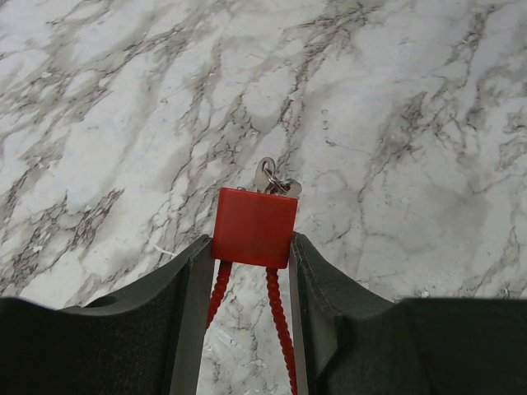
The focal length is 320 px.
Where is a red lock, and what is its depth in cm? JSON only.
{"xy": [255, 222], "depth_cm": 13.2}
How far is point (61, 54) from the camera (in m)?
0.37
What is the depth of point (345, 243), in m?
0.27
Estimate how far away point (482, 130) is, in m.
0.30
